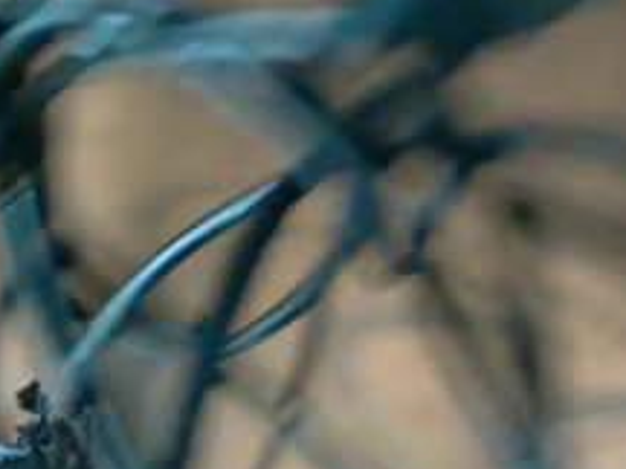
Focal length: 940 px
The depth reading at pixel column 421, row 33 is 3.7 inches.
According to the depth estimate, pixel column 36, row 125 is 6.5 inches from the camera.
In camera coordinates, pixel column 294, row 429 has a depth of 15.1 inches.
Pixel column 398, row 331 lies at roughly 13.8 inches from the camera.
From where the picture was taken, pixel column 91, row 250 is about 23.3 inches away.
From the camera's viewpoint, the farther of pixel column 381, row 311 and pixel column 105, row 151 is pixel column 105, row 151.
